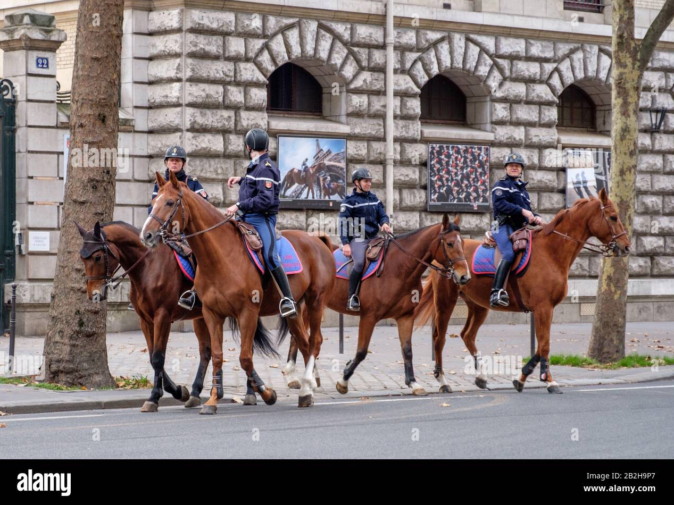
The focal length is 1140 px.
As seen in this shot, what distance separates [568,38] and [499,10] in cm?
191

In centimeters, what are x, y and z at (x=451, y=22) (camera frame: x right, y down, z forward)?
(250, -502, 2481)

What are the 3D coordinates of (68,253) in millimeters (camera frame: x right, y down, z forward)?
(-3314, 16, 14021)

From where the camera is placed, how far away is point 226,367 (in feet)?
54.6

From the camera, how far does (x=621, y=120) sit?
18.3 m

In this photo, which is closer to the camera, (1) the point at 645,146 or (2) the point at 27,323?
(2) the point at 27,323

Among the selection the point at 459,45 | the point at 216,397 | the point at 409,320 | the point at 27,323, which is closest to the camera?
the point at 216,397

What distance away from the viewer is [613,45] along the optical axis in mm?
18488

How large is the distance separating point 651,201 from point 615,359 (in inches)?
408

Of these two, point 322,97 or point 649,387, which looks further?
point 322,97

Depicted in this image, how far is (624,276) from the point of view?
18.4 m

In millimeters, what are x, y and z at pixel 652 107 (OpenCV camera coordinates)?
(7657, -3525, 27552)

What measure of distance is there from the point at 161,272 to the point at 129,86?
10333mm

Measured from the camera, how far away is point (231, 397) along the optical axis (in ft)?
44.0

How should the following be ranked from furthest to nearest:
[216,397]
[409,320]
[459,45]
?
[459,45] > [409,320] > [216,397]

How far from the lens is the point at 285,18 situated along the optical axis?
74.4ft

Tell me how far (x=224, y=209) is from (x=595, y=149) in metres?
9.89

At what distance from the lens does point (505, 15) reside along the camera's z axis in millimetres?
25565

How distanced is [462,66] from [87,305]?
13428 millimetres

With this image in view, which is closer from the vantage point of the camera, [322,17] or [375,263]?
[375,263]

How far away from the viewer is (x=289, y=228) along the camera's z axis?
2286cm

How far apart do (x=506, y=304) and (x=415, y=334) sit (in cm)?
827

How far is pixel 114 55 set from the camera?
46.3 feet
